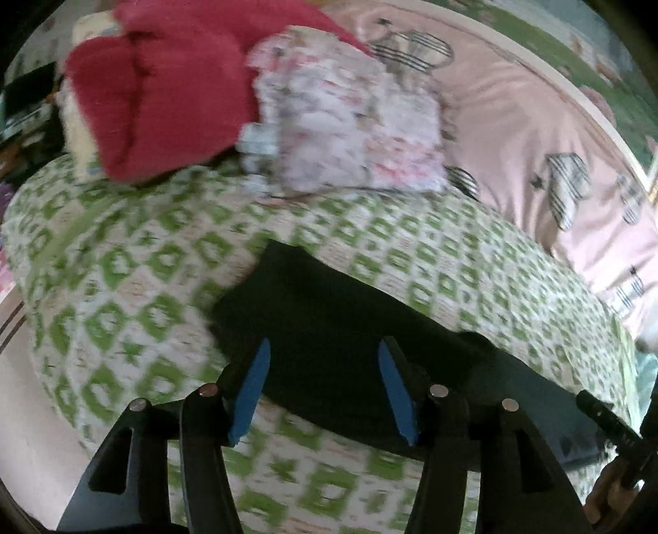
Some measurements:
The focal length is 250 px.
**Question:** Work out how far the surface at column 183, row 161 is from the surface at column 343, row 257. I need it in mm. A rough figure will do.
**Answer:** 231 millimetres

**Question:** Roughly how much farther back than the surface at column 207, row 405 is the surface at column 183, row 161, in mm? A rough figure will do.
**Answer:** 180 millimetres

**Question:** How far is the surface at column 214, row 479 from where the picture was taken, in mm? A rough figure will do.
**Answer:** 41 millimetres

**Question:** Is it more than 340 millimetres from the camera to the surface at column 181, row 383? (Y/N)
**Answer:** N

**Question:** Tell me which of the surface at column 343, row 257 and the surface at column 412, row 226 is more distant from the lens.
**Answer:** the surface at column 412, row 226

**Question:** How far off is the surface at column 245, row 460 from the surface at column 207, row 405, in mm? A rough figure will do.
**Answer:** 130 millimetres

